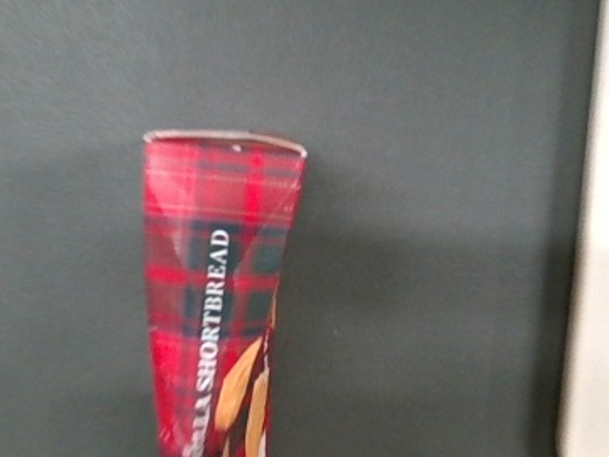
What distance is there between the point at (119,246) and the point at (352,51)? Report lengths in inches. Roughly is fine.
5
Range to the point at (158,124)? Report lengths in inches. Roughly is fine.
10
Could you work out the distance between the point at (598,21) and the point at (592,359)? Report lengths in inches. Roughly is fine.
6
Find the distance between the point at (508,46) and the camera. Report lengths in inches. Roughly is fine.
11
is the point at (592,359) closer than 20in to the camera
Yes
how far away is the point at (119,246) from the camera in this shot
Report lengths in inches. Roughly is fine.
10
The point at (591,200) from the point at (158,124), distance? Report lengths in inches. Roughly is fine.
7
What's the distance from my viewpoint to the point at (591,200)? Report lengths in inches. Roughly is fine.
11
